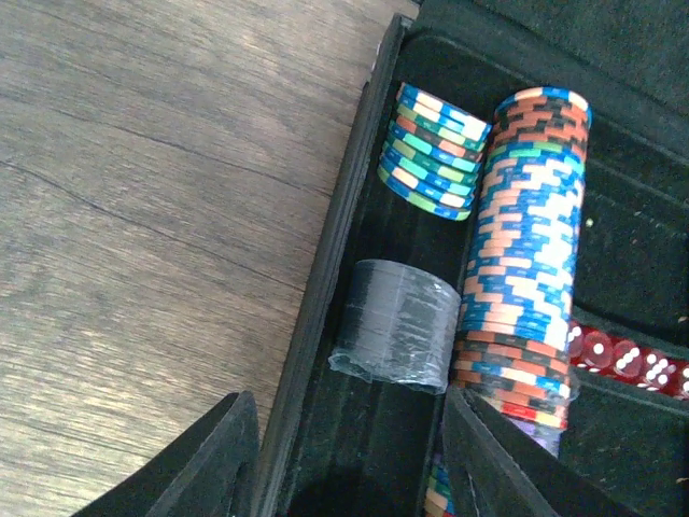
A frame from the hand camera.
* **closer one (the surface at 283,392, the surface at 398,23):** surface at 283,392
* **the surface at 22,195 camera range (cm):** 14.0
* **the surface at 59,209 z-depth (cm):** 14.2
* **measured depth of the surface at 228,447 (cm):** 7.4
* **depth at the surface at 2,176 (cm):** 13.9
* **depth of the surface at 33,472 (cm):** 12.6
* **Distance (the surface at 2,176, the surface at 283,392) (cm):** 11.8
